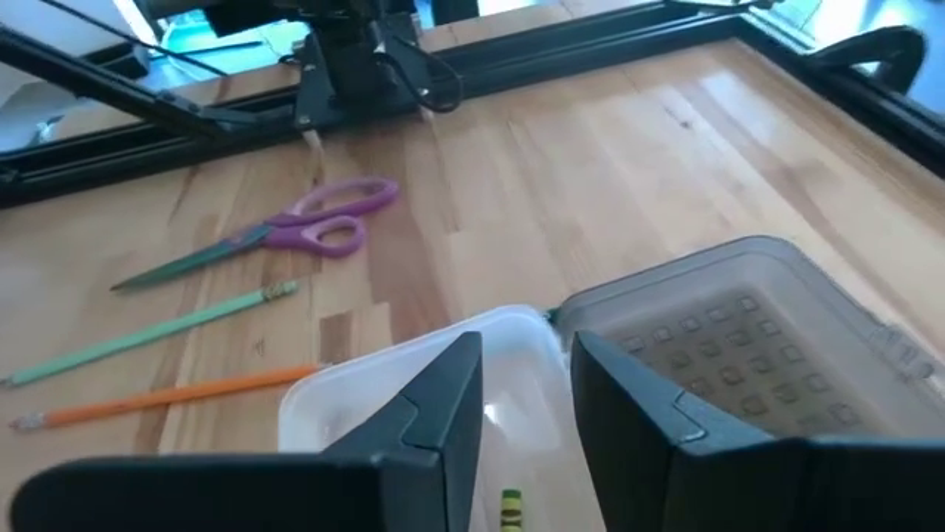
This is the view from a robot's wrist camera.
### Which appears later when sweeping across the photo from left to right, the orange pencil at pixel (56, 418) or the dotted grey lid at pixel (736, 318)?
the dotted grey lid

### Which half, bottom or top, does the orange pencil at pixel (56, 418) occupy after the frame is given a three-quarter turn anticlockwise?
top

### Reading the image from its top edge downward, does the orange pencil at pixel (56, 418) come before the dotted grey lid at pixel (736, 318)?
no

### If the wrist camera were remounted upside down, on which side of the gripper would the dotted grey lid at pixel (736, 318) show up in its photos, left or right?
left

